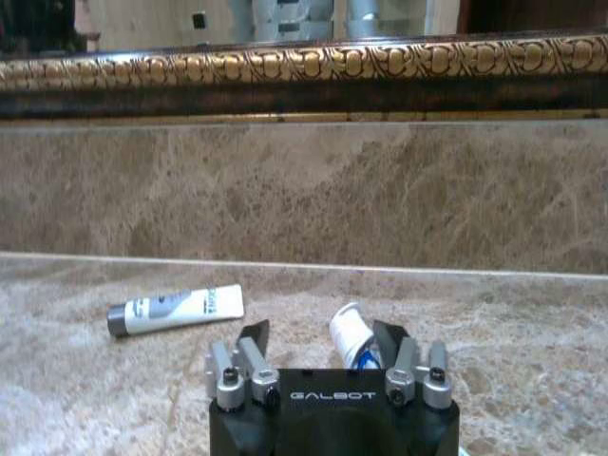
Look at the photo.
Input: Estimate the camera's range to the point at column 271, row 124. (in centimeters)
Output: About 32.4 cm from the camera.
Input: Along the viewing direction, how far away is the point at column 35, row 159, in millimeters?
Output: Estimated at 366 mm.
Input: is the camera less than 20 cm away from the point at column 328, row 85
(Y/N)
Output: N
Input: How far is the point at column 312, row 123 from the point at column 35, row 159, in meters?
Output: Straight line: 0.333 m.
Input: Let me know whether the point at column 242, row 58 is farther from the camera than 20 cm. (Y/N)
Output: Y
